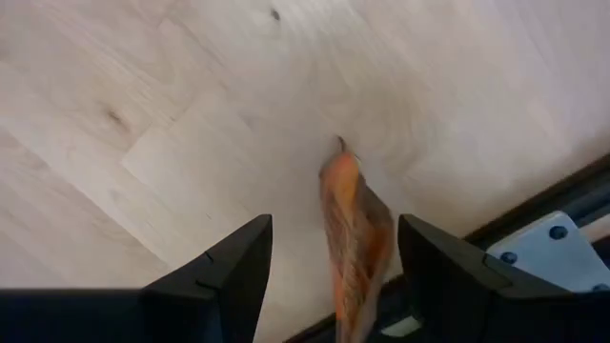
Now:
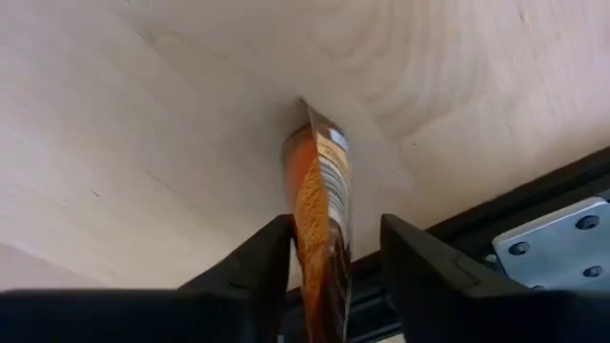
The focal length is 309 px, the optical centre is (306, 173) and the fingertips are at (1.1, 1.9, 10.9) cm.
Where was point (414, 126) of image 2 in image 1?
[406, 165]
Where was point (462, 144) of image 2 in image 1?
[445, 176]
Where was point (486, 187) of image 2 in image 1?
[478, 212]
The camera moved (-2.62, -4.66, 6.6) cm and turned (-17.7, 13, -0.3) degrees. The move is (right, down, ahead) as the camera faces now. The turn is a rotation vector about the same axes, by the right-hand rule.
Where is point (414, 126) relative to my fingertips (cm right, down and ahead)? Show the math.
Match in image 1: (406, 165)
Lens distortion: small
Without the rotation = (406, 165) rotated by (17.7, -13, 0.3) degrees = (336, 68)
Disparity in x = 336 − 414 = -78 px
Pixels from centre = 336 − 306 = 30 px
Depth = (focal length × move right − pixels from centre × move ahead) / disparity = (309 × (-2.62) − 30 × 6.6) / (-78) = (-809.58 − 198) / (-78) = -1007.58 / (-78) = 12.9 cm
Right of the camera = (x − centre x) × depth / focal length = (414 − 306) × 12.9 / 309 = 4.5 cm
Down from the camera = (y − centre y) × depth / focal length = (126 − 173) × 12.9 / 309 = -2.0 cm
From the fingertips = (right, down, depth) − fingertips = (4.5, -2.0, 12.9) − (1.1, 1.9, 10.9) = (3.4, -3.9, 2.0) cm
Between the fingers? no
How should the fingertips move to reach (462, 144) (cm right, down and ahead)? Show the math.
Match in image 1: (445, 176)
Lens distortion: small
Without the rotation = (445, 176) rotated by (17.7, -13, 0.3) degrees = (371, 81)
Disparity in x = 371 − 462 = -91 px
Pixels from centre = 371 − 306 = 65 px
Depth = (focal length × move right − pixels from centre × move ahead) / disparity = (309 × (-2.62) − 65 × 6.6) / (-91) = (-809.58 − 429) / (-91) = -1238.58 / (-91) = 13.6 cm
Right of the camera = (x − centre x) × depth / focal length = (462 − 306) × 13.6 / 309 = 6.9 cm
Down from the camera = (y − centre y) × depth / focal length = (144 − 173) × 13.6 / 309 = -1.3 cm
From the fingertips = (right, down, depth) − fingertips = (6.9, -1.3, 13.6) − (1.1, 1.9, 10.9) = (5.8, -3.2, 2.7) cm
Between the fingers? no
